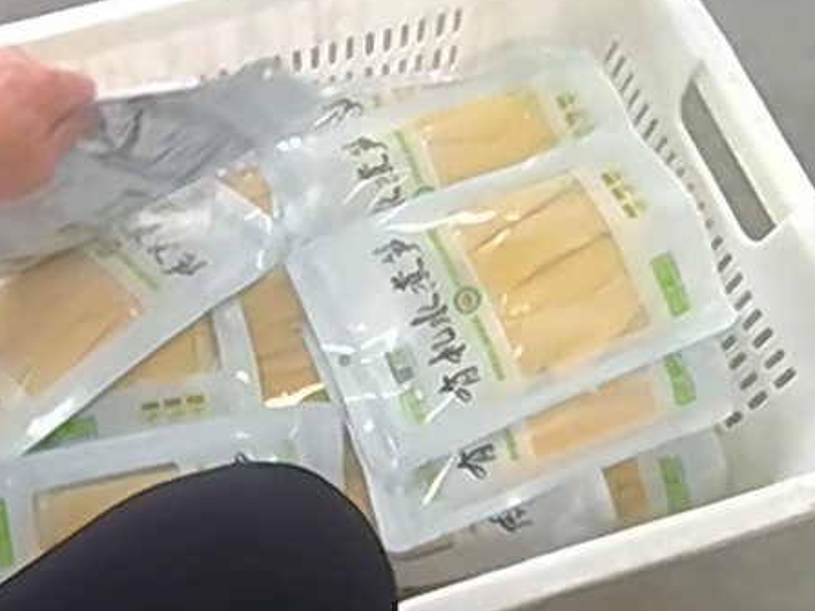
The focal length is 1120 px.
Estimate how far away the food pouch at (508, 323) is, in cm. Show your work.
Opposite edges: (330, 366), (696, 206)
Actual size ≈ 25.3 cm
Apparent size = sqrt((696 - 330)^2 + (366 - 206)^2) = 399 px
Depth = focal length * actual size / apparent size = 1120 * 25.3 / 399 = 71.0 cm
